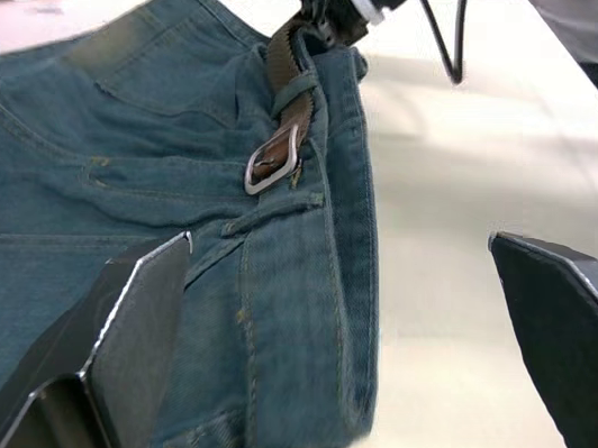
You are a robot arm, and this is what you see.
depth check: pixel x=290, y=408 vs pixel x=103, y=445, which is farther
Answer:
pixel x=290, y=408
Distance of the braided belt near x=290, y=118 relative to pixel x=529, y=20, in centimeters?
Answer:
39.2 cm
What's the camera depth reading for pixel x=529, y=20, in centimeters?
Answer:
51.9 cm
Which one is deeper in the image, pixel x=283, y=182 or pixel x=310, y=61?
Answer:
pixel x=310, y=61
Depth of the braided belt near x=290, y=118 from the viewer, in centimeters?
Answer:
30.7 cm
Straight-line distance, pixel x=310, y=61 to pixel x=166, y=293, in centimeters?
Answer:
28.0 cm
